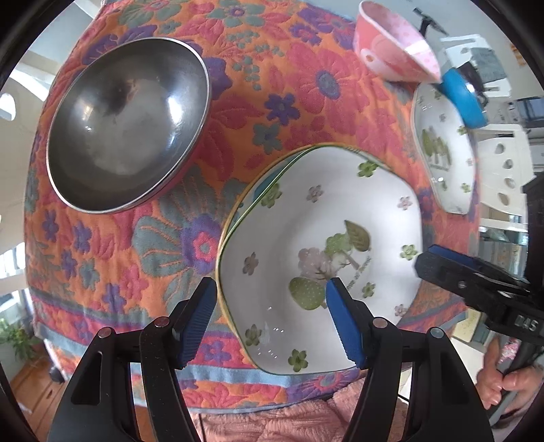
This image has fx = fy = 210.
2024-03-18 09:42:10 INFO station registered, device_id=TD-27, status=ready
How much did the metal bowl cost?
Can't tell from a photo
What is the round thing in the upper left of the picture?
It is a shiny metal bowl.
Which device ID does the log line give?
The log line gives the device ID as TD-27.
Which is farther away in this picture, the white forest-print plate located at <326, 231> or the spot at <156, 234>?
The white forest-print plate located at <326, 231>, by depth.
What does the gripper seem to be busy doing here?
Handling dishes on a table
